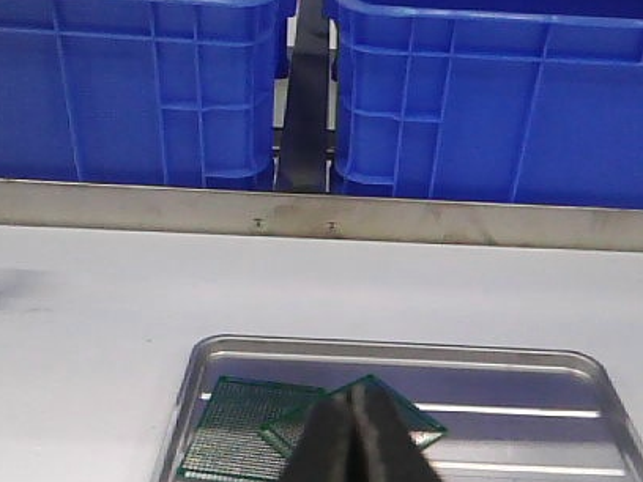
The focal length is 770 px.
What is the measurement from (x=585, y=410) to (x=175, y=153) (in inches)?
13.36

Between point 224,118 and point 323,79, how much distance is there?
0.24 metres

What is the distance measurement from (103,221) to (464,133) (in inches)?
11.12

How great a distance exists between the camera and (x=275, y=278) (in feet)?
1.79

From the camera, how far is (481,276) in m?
0.56

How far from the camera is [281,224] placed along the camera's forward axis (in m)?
0.60

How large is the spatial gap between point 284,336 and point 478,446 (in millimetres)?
143

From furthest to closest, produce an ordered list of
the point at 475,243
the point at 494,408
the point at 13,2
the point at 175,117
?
the point at 475,243, the point at 175,117, the point at 13,2, the point at 494,408

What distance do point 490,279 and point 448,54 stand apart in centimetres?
16.2

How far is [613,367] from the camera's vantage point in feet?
1.52

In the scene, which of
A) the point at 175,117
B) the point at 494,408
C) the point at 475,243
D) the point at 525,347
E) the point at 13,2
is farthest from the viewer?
the point at 475,243

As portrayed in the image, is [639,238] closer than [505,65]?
No

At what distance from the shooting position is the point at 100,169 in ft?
1.95

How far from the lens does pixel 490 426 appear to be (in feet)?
1.34

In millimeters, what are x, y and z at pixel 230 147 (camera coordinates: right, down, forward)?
(-68, -70, 581)

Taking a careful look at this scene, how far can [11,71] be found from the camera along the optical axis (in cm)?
55.0

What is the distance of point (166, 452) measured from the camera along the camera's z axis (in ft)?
1.23

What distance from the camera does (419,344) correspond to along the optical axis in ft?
1.51

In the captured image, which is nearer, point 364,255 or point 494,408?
point 494,408

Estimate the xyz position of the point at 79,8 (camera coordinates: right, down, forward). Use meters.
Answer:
(-0.160, -0.154, 0.522)

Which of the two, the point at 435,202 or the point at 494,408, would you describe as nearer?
the point at 494,408

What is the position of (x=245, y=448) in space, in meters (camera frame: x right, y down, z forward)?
(-0.038, 0.102, 0.385)

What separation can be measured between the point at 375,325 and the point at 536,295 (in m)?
0.12
